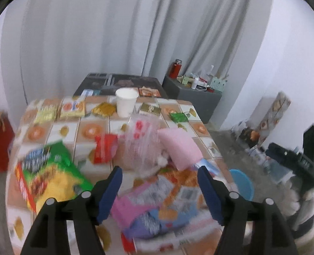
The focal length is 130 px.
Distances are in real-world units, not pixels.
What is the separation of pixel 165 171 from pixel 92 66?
3.308ft

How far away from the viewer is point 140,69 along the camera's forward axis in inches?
38.85

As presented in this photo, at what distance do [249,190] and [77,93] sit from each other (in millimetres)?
1160

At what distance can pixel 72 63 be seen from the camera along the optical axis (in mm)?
811

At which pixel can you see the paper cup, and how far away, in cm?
(126,104), 39.9 cm

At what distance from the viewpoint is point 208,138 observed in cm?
46.9

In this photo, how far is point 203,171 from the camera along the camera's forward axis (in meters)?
0.099

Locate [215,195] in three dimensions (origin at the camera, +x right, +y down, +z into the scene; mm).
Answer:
(37, 43, 71)

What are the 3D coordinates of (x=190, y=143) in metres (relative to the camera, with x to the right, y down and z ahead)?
(0.081, 0.040, 0.316)

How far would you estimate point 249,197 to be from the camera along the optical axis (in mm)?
583

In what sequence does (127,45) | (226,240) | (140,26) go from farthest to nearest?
(127,45) → (140,26) → (226,240)

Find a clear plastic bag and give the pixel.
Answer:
[141, 141]

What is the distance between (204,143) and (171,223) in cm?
32.2

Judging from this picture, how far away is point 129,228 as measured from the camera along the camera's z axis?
0.150 meters

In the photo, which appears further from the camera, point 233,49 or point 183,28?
point 233,49

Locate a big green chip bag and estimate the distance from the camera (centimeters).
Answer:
(50, 180), 16.4 centimeters

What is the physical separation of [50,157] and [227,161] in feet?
4.145

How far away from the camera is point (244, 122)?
147.7cm

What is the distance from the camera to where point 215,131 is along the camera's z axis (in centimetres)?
143.1

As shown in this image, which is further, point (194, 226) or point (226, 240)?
point (194, 226)
